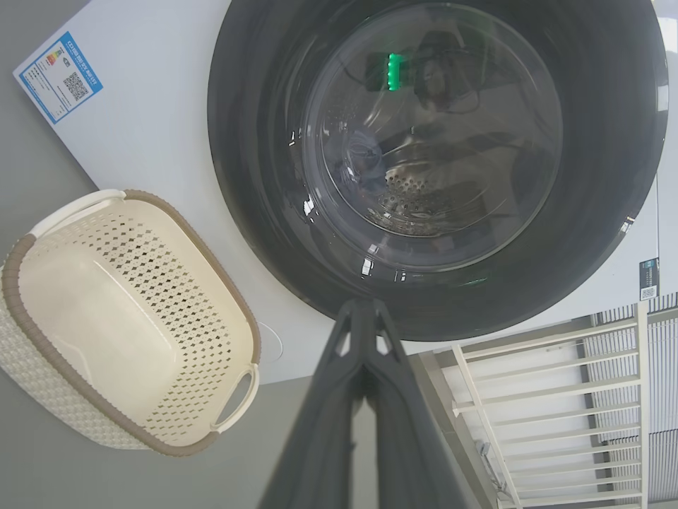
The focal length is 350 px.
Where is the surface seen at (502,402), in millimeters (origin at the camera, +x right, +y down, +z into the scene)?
(897, 814, 1760)

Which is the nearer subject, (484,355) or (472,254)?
(472,254)

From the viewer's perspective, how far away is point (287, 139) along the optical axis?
411 millimetres

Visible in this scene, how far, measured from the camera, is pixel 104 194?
1.233 feet

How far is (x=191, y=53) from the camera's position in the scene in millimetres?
401

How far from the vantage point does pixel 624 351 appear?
147.6 cm

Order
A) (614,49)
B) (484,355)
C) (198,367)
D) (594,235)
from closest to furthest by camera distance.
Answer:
1. (614,49)
2. (594,235)
3. (198,367)
4. (484,355)

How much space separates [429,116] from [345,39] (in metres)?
0.121

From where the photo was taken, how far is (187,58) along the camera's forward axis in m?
0.404

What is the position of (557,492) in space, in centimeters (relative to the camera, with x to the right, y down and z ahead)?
(148.6, 162.4, 207.9)

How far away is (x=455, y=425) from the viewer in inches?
69.02

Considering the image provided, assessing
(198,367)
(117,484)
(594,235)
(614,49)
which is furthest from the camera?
(198,367)

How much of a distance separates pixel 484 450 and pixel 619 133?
7.330ft

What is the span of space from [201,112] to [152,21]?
0.325 feet

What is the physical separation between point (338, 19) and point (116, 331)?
0.487 meters

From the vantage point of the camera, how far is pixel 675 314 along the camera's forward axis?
1332 millimetres

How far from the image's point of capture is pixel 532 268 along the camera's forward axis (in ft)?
1.309

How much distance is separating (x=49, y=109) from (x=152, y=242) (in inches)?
8.19

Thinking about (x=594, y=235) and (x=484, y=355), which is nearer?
(x=594, y=235)

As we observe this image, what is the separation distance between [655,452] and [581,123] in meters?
2.573

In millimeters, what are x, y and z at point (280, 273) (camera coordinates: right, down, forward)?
(-77, 27, 472)

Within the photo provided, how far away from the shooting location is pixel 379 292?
46.4 centimetres
